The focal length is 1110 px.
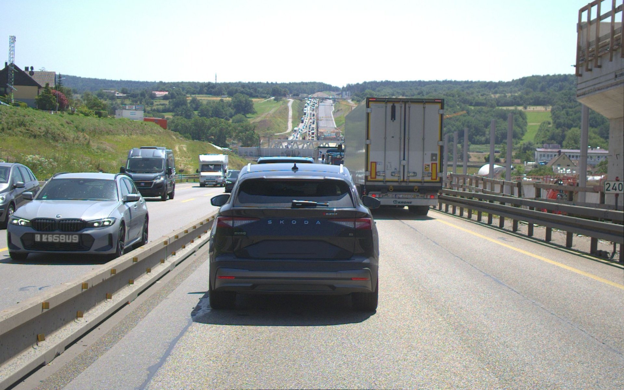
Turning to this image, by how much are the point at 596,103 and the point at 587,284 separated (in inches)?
779

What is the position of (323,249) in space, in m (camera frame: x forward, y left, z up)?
(10.98, -0.13, -0.57)

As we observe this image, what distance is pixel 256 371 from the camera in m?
8.48

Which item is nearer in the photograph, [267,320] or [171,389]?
[171,389]

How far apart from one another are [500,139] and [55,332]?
52345mm

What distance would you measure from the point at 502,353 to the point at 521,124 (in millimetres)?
46403

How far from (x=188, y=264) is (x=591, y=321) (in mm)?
7854

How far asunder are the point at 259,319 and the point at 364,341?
174 centimetres

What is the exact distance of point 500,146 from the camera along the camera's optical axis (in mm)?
59792

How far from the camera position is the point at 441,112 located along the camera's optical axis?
36.8 m

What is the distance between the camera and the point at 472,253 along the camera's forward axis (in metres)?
21.3

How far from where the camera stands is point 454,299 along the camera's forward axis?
13553mm

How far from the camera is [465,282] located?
15842 millimetres

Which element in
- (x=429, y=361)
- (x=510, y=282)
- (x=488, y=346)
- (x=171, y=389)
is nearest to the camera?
(x=171, y=389)

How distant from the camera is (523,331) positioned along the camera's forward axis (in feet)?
36.2

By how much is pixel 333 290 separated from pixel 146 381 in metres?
3.18

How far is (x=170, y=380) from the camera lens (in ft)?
26.9

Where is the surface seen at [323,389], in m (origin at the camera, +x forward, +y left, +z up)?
(7.88, -0.10, -1.40)

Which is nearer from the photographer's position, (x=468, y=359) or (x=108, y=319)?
(x=468, y=359)

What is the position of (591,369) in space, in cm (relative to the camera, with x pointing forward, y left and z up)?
(892, -225, -142)

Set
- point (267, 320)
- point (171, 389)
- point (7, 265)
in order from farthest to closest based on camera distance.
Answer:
point (7, 265), point (267, 320), point (171, 389)

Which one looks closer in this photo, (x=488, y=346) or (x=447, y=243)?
(x=488, y=346)

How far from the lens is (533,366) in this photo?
8970 mm
